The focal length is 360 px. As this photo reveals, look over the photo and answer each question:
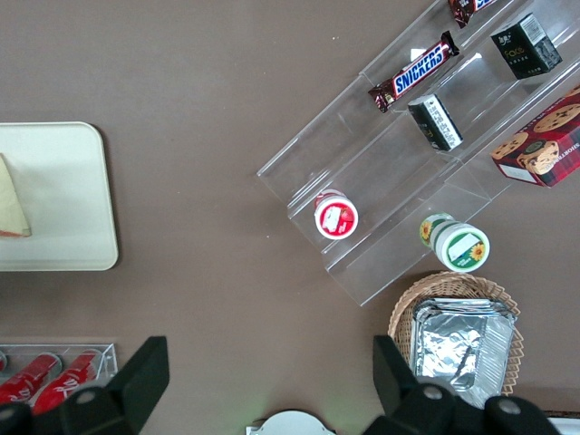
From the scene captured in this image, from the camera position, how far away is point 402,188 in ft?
1.991

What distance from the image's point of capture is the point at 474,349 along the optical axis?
23.48 inches

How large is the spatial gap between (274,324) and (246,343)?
0.068 meters

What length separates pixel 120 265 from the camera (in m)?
0.650

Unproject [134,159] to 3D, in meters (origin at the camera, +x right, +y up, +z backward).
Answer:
(-0.268, 0.092, -0.602)

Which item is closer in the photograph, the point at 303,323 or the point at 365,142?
the point at 365,142

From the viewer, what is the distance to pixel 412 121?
57.5 cm

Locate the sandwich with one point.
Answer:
(11, 204)

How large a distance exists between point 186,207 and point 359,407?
1.703 feet

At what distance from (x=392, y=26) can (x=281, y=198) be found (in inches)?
12.40

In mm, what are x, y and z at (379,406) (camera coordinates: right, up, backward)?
(168, -386, -728)

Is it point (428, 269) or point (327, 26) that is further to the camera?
point (428, 269)

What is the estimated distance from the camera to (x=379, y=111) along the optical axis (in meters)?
0.575

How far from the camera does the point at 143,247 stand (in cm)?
64.1

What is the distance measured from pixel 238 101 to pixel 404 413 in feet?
1.791

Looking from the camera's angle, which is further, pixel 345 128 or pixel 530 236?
pixel 530 236

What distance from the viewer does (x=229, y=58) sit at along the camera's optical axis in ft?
1.824

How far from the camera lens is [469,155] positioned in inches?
21.27
